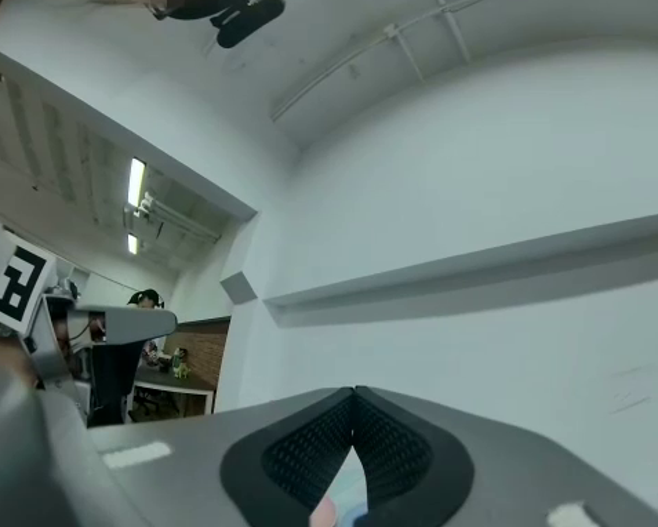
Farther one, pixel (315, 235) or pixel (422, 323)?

pixel (315, 235)

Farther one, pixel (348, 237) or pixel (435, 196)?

pixel (348, 237)

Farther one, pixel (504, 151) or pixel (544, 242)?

pixel (504, 151)

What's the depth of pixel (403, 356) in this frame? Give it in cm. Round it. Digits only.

70

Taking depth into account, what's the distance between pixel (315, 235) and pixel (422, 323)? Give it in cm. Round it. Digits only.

74

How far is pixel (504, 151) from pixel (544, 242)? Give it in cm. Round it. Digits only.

42

